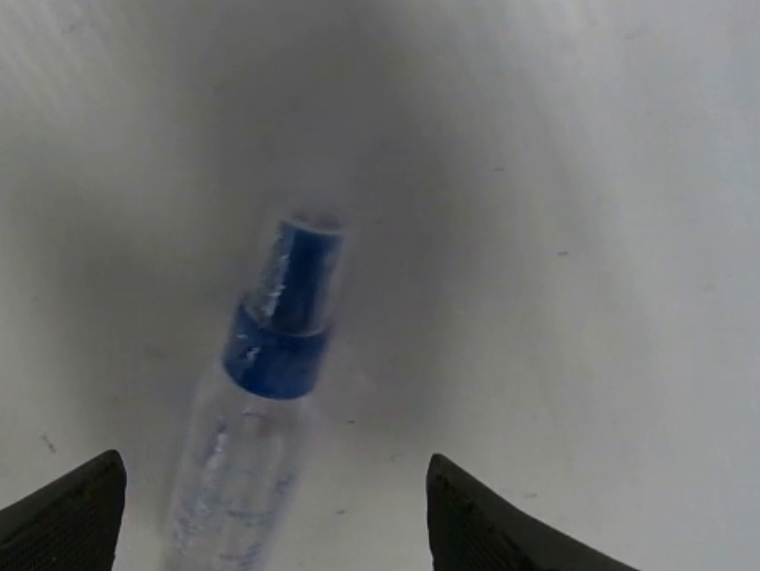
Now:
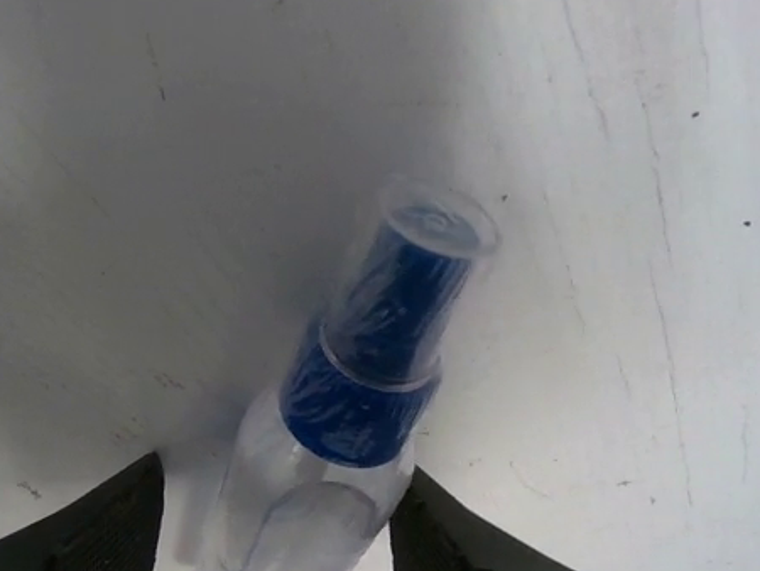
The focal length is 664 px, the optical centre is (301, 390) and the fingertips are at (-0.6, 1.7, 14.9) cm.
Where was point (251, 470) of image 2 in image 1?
[201, 417]
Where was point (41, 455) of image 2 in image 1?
[59, 410]
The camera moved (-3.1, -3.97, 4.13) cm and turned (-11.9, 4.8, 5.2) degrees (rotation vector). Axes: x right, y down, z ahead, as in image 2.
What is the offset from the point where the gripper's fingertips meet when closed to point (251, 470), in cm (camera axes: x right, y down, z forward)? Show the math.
In image 1: (201, 417)
Lens distortion: small
Without the rotation = (201, 417) rotated by (11.9, -4.8, -5.2) degrees = (138, 289)
Disparity in y = 289 - 470 = -181 px
Pixels from centre = 289 - 390 = -101 px
Depth = (focal length * move down - pixels from centre * move ahead) / disparity = (664 * (-3.97) - (-101) * 4.13) / (-181) = (-2636.08 - (-417.13)) / (-181) = -2218.95 / (-181) = 12.3 cm
Right of the camera = (x - centre x) * depth / focal length = (251 - 301) * 12.3 / 664 = -0.9 cm
Down from the camera = (y - centre y) * depth / focal length = (470 - 390) * 12.3 / 664 = 1.5 cm
Offset = (right, down, depth) - fingertips = (-0.9, 1.5, 12.3) - (-0.6, 1.7, 14.9) = (-0.3, -0.2, -2.6) cm
Between the fingers? no
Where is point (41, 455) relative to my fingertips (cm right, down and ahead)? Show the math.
In image 1: (59, 410)
Lens distortion: small
Without the rotation = (59, 410) rotated by (11.9, -4.8, -5.2) degrees = (-13, 295)
Disparity in y = 295 - 455 = -160 px
Pixels from centre = 295 - 390 = -95 px
Depth = (focal length * move down - pixels from centre * move ahead) / disparity = (664 * (-3.97) - (-95) * 4.13) / (-160) = (-2636.08 - (-392.35)) / (-160) = -2243.73 / (-160) = 14.0 cm
Right of the camera = (x - centre x) * depth / focal length = (41 - 301) * 14.0 / 664 = -5.5 cm
Down from the camera = (y - centre y) * depth / focal length = (455 - 390) * 14.0 / 664 = 1.4 cm
Offset = (right, down, depth) - fingertips = (-5.5, 1.4, 14.0) - (-0.6, 1.7, 14.9) = (-4.9, -0.3, -0.9) cm
Between the fingers? maybe
